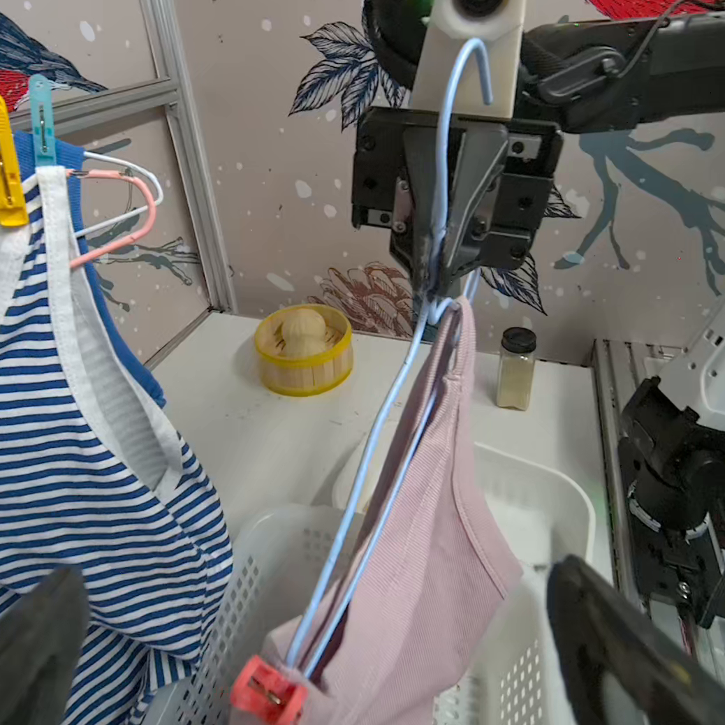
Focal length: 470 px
Horizontal and vertical move so the jaws point at the teal clothespin at (44,98), in inches? left by 7 inches / up by 3 inches
The teal clothespin at (44,98): how far in front of the fingers, along the direction the hand points, in inches? 11 inches
camera image wise should i go up or down to be aiming at the red plastic clothespin at (272,698) down
What direction, left or right, puts the gripper in line with the red plastic clothespin at (272,698)? left
